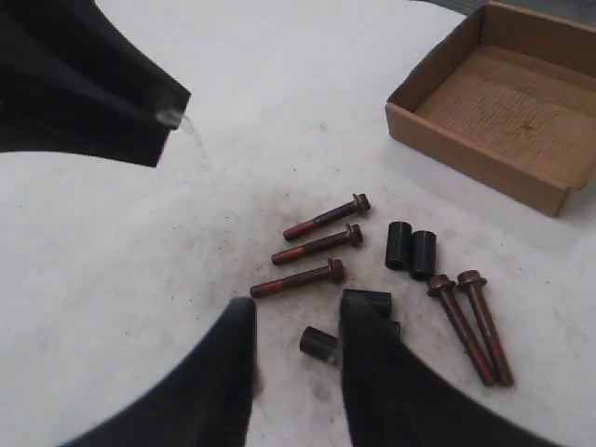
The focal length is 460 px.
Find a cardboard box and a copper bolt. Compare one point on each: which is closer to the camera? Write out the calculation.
Cardboard box: pixel (497, 102), depth: about 40.6 cm
Copper bolt: pixel (333, 272), depth: about 34.2 cm
Compare the depths: 34.2 < 40.6
Closer: copper bolt
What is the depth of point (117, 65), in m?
0.21
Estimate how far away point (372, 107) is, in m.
0.44
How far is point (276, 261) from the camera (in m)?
0.36
